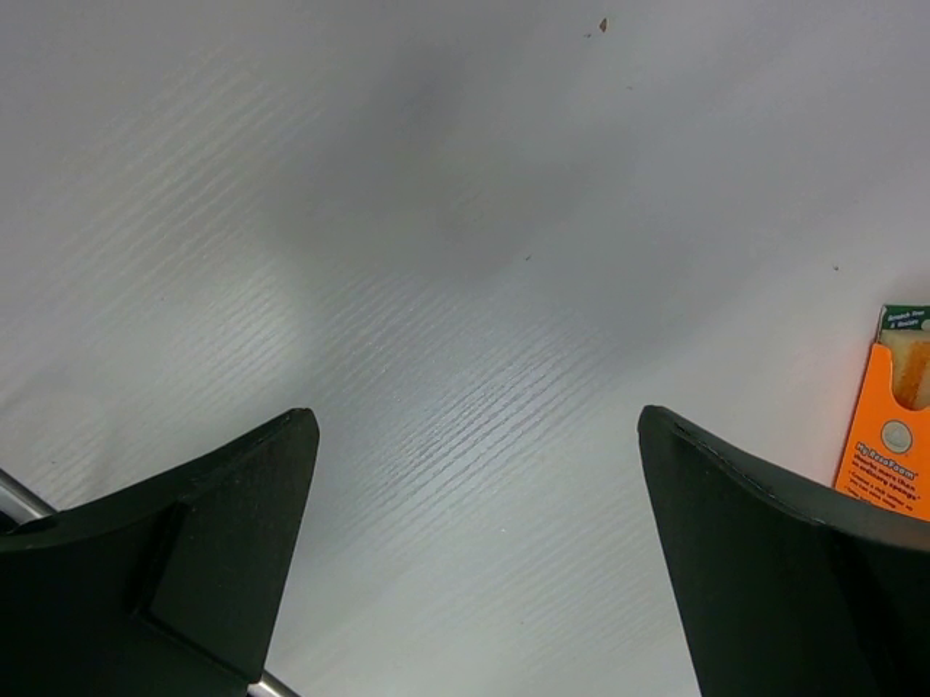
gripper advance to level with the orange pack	4 centimetres.
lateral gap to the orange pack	Right 17 centimetres.
